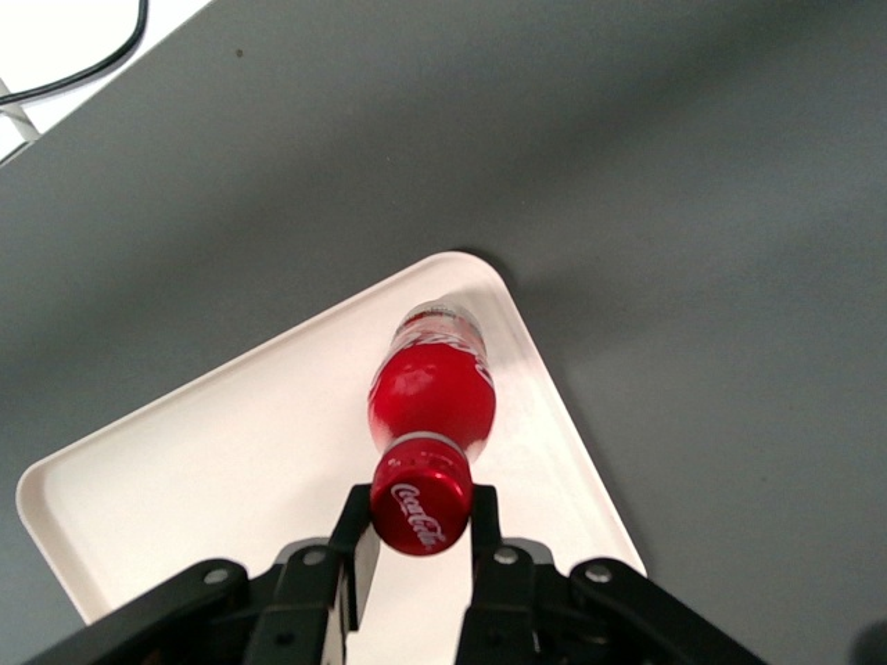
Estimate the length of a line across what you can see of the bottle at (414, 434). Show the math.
Real size ~ 4.2 cm
Edge pixels: (372, 434), (489, 434)
Apparent size = 489 - 372 = 117 px
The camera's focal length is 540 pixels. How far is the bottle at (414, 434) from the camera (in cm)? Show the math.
Depth = focal length * real size / apparent size = 540 * 4.2 / 117 = 19.4 cm
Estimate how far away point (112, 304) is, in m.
0.33
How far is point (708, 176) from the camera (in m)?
0.30
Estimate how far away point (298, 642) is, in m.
0.08
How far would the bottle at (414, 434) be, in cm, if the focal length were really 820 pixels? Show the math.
Depth = focal length * real size / apparent size = 820 * 4.2 / 117 = 29.4 cm
